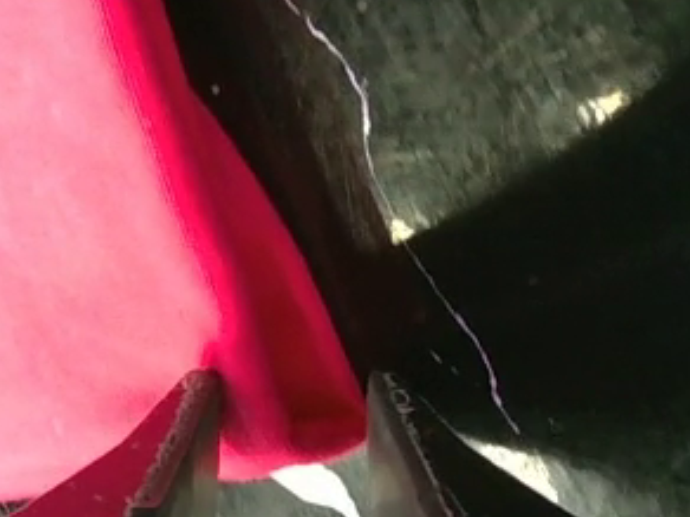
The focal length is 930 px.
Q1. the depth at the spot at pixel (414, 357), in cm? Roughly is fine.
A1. 15 cm from the camera.

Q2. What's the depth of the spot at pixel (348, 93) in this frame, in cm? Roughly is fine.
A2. That's 14 cm.

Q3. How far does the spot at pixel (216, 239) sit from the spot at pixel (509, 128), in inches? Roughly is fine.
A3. About 2 in.

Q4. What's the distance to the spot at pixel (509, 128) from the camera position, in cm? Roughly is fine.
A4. About 12 cm from the camera.

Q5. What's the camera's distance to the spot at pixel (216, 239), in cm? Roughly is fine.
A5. Somewhere near 14 cm.

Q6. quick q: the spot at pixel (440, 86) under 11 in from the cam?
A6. yes

